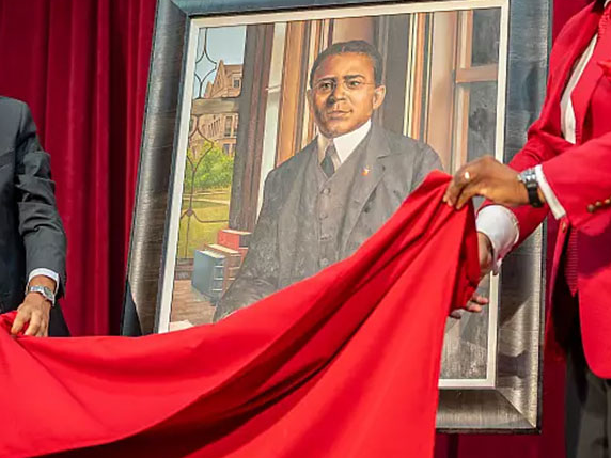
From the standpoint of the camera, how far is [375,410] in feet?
7.53

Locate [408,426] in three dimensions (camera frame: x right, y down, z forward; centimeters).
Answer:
(19, 36, 226)

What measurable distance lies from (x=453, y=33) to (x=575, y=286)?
2.98 feet

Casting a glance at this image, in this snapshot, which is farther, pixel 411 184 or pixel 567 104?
pixel 411 184

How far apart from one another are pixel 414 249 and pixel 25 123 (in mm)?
1273

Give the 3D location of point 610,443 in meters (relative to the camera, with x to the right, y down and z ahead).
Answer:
(0.56, 0.39, 2.28)

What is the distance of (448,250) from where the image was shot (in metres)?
2.40

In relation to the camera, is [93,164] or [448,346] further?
[93,164]

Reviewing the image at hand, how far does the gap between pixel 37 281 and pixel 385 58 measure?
1.04 m

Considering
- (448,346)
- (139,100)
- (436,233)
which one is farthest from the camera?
(139,100)

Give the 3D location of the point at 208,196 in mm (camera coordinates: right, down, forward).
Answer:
(-252, -84, 3214)

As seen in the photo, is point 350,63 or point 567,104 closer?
point 567,104

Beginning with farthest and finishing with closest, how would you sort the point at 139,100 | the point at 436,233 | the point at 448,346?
the point at 139,100, the point at 448,346, the point at 436,233

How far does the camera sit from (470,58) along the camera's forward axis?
307cm

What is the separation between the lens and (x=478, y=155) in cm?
298

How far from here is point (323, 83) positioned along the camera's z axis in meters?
3.20

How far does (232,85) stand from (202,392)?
1.13 m

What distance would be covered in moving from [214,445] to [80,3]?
212 cm

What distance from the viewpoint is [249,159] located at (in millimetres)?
3217

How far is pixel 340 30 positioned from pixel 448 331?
85 centimetres

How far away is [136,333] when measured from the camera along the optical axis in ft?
10.2

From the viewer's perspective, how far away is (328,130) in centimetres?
316

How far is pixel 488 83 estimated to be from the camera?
3040mm
